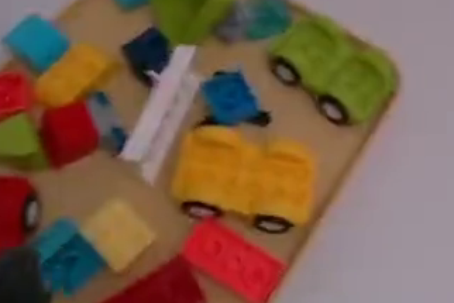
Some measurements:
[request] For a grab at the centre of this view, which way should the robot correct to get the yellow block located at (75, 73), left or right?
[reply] Left
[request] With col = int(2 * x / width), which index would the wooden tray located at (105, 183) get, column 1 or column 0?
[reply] Column 0
